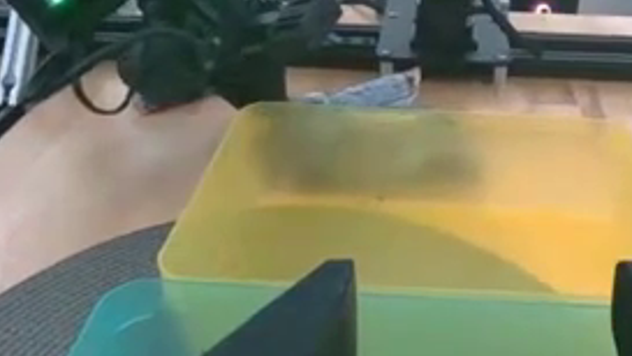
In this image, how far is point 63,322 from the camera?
427mm

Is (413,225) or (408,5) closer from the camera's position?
(413,225)

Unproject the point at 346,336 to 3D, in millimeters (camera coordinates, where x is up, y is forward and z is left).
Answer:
(-19, 90, -4)

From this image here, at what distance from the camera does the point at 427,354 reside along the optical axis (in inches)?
13.77

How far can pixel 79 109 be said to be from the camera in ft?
2.183

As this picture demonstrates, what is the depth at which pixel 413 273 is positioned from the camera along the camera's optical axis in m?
0.452

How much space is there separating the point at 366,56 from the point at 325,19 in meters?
0.207

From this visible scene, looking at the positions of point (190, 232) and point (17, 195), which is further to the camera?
point (17, 195)

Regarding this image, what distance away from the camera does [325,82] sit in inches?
27.49

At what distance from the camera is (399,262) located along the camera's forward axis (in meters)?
0.461

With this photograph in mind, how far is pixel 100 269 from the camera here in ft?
1.535

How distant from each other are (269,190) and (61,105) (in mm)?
250

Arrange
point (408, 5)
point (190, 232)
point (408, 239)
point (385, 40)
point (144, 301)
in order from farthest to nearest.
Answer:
point (408, 5) → point (385, 40) → point (408, 239) → point (190, 232) → point (144, 301)

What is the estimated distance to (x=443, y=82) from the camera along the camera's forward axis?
0.690 metres

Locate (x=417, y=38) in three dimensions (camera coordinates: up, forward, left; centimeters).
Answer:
(13.3, 70.1, -9.8)

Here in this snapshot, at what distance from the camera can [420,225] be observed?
19.48 inches

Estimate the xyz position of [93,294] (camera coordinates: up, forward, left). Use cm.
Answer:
(-6.6, 44.7, 12.4)

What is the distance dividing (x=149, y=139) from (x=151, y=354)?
28.9 centimetres

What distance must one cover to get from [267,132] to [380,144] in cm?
7.8

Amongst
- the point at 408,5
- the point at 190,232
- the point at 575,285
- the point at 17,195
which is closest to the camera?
the point at 190,232

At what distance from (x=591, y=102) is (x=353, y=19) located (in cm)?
29.1

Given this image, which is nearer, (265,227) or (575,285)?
(575,285)

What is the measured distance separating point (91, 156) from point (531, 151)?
1.086 ft
